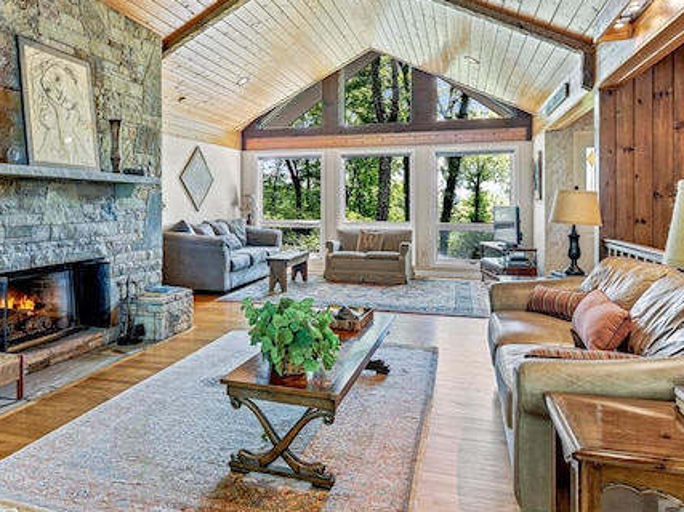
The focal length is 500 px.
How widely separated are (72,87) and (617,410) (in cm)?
407

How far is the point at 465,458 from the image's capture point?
102 inches

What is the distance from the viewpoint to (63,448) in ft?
8.25

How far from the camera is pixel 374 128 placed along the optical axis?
863 cm

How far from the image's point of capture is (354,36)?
7.08m

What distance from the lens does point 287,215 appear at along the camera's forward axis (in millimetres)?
9341

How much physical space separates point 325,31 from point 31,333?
207 inches

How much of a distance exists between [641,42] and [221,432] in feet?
11.3

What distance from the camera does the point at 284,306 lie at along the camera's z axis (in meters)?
2.39

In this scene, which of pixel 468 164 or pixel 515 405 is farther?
pixel 468 164

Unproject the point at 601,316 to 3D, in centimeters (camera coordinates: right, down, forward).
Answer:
(128, 29, 261)

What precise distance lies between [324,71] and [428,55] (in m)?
2.03

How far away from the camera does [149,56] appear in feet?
15.9

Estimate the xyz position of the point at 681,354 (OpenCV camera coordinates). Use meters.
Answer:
(1.31, 0.37, 2.07)

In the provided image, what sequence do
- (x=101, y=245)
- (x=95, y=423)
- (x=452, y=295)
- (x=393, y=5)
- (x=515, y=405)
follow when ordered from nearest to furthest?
(x=515, y=405)
(x=95, y=423)
(x=101, y=245)
(x=393, y=5)
(x=452, y=295)

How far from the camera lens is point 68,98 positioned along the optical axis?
3685mm

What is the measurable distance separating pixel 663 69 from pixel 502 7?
135cm

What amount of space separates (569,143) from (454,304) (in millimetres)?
2851

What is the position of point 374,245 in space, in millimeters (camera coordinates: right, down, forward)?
(489, -187, 7981)

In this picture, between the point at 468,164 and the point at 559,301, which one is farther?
the point at 468,164

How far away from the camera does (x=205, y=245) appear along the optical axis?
6645 mm

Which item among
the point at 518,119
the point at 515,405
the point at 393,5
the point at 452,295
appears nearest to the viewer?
the point at 515,405

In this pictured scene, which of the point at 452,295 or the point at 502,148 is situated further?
the point at 502,148
